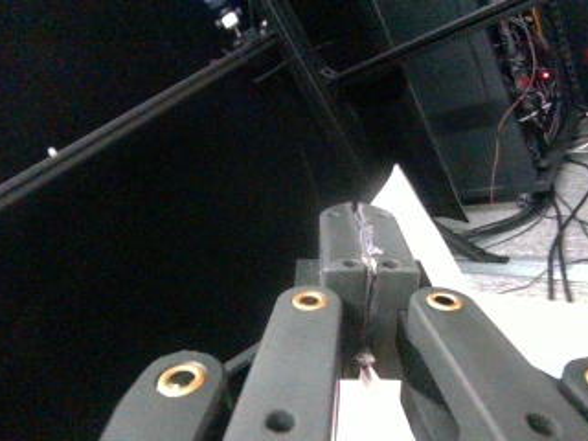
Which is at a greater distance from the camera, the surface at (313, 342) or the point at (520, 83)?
The point at (520, 83) is more distant.
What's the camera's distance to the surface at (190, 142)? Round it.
It's roughly 109 cm from the lens.
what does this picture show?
a dark grey gripper points out over a white surface, with black panels, metal bars and some cabling behind it.
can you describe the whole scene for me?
a dark grey gripper with brass-coloured rings at its joints fills the lower part of the view, over something flat and white. black panels and dark bars cover much of the left and top. on the right there's a dark cabinet with tangled wires and a small red light, plus black cables on a greyish floor.
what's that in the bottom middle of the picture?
it's a dark grey robot gripper with its two fingers close together.
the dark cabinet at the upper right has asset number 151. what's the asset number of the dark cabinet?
its asset number is 151.
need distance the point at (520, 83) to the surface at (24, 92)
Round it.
~152 cm
